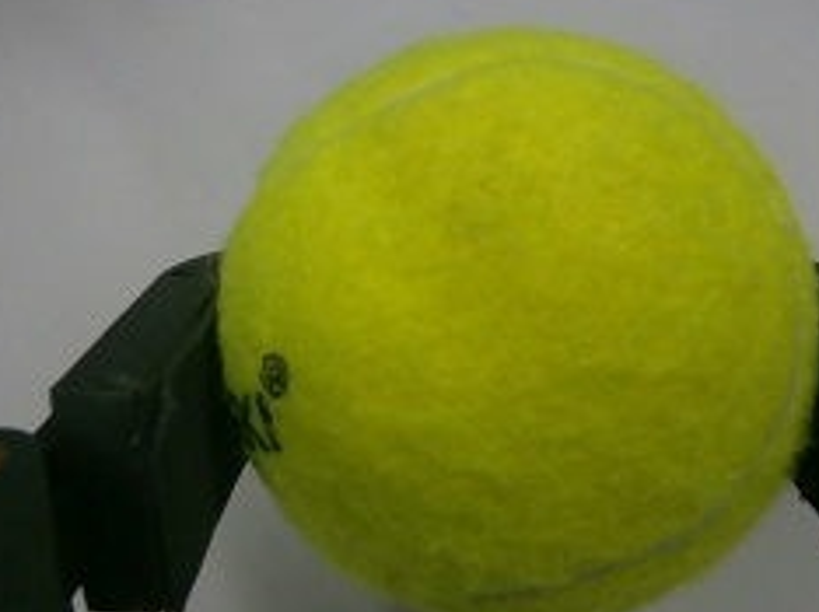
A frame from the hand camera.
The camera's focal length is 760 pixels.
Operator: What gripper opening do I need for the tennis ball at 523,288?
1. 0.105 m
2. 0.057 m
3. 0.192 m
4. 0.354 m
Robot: 2. 0.057 m
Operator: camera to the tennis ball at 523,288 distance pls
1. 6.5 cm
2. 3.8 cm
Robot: 1. 6.5 cm
